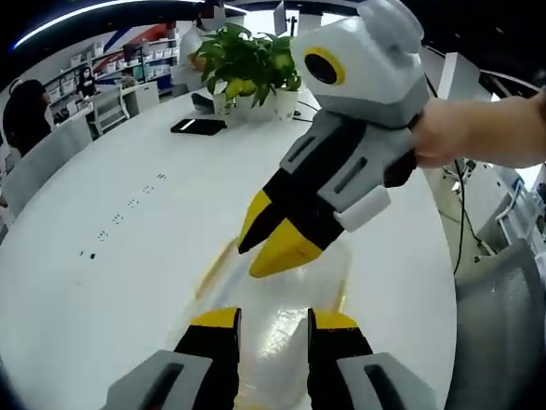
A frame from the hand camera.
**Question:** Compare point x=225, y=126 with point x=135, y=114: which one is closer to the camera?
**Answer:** point x=225, y=126

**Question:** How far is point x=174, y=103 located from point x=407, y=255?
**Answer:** 41 in

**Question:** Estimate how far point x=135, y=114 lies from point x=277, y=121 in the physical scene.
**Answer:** 108 in

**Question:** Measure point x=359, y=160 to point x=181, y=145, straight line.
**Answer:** 18 in

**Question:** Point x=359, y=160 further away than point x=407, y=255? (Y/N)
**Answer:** N

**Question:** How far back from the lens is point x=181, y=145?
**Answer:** 18 in

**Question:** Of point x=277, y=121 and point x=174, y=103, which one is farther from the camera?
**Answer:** point x=174, y=103

